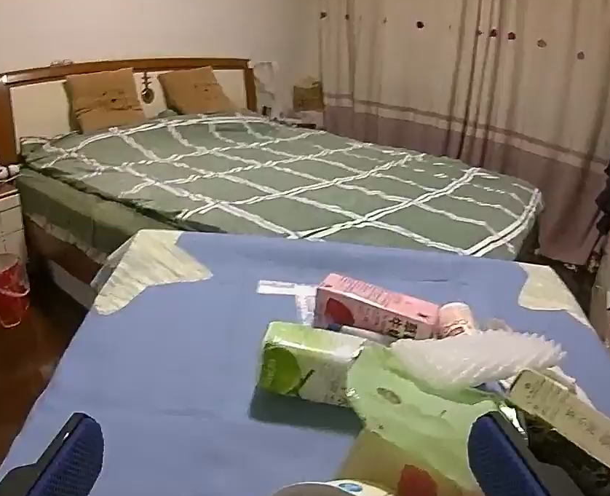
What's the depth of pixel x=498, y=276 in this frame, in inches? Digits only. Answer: 24.0
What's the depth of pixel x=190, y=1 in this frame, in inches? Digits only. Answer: 104.0
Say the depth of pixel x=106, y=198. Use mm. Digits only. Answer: 1501
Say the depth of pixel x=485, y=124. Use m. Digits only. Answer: 2.967
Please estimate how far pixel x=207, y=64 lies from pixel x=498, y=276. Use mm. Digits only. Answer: 2791
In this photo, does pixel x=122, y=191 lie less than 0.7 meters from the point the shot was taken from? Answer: No.
